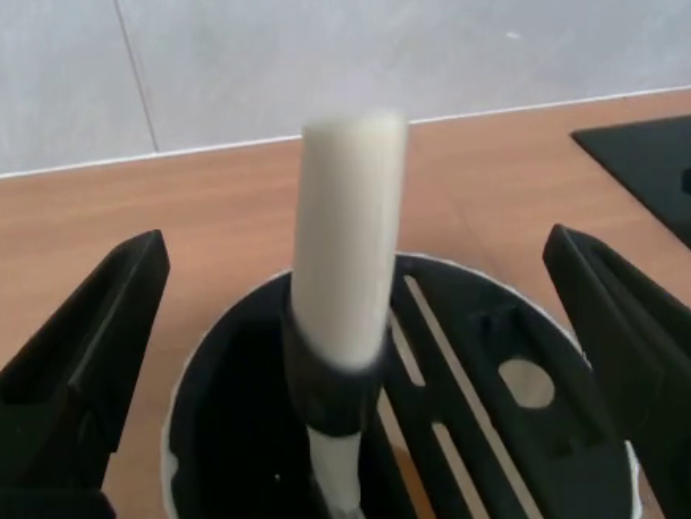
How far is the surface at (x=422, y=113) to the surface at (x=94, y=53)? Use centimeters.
38 cm

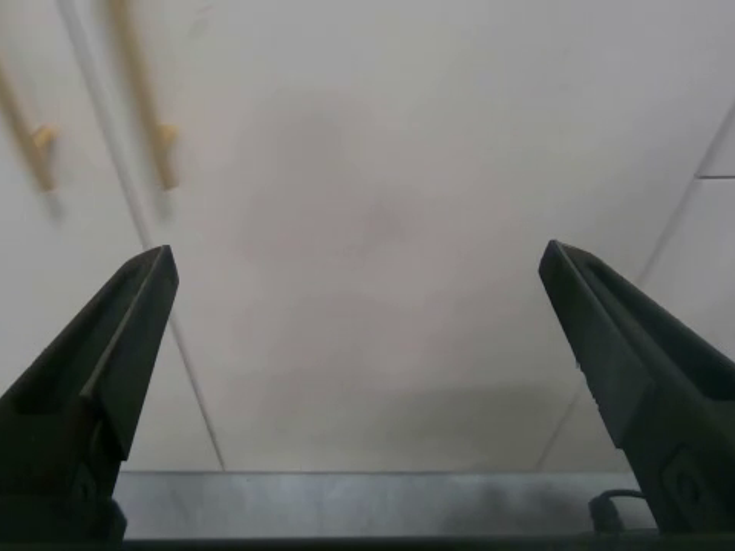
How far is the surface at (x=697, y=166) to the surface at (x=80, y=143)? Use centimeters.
38 cm

